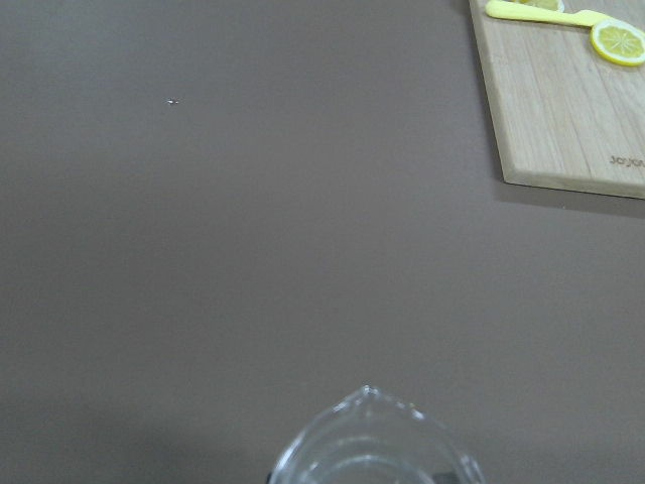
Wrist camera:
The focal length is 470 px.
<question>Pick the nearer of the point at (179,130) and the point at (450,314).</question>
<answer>The point at (450,314).</answer>
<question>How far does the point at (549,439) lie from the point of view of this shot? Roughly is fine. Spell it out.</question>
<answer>Twenty-seven centimetres.</answer>
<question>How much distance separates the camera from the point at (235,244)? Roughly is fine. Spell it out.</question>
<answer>Thirty-two centimetres.</answer>
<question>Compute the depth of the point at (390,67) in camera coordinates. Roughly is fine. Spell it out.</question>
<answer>Forty-five centimetres.</answer>
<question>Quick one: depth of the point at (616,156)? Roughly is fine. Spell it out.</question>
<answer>Thirty-eight centimetres.</answer>
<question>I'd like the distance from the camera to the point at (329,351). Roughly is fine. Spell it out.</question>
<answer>Twenty-eight centimetres.</answer>
